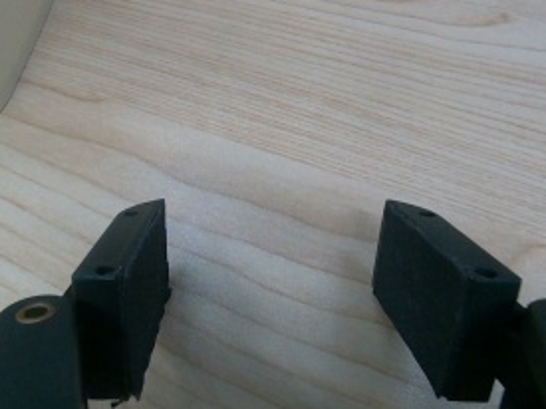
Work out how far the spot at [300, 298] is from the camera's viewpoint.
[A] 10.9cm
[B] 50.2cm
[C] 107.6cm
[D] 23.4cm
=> A
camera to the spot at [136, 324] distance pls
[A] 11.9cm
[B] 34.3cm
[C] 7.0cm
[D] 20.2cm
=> C
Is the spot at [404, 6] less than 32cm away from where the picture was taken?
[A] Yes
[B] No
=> A
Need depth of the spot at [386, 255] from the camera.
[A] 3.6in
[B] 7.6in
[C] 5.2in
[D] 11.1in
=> A
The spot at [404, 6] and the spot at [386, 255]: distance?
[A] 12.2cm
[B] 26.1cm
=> A
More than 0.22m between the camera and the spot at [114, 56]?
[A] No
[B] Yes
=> A
